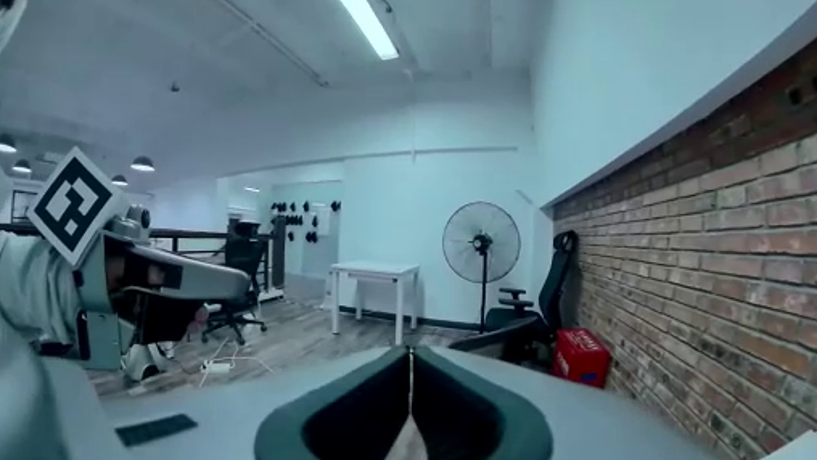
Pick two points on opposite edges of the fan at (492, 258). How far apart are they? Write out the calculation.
True span: about 68.4 cm
Opposite edges: (459, 275), (520, 245)
Apparent span = sqrt((520 - 459)^2 + (275 - 245)^2) = 68 px
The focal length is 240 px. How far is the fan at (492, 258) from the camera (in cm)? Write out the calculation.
Depth = focal length * true span / apparent span = 240 * 68.4 / 68 = 241.4 cm
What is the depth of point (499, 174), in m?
2.620
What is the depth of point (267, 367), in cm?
157.2
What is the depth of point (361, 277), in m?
2.402
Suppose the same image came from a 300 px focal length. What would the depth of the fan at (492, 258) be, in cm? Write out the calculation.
Depth = focal length * true span / apparent span = 300 * 68.4 / 68 = 301.8 cm
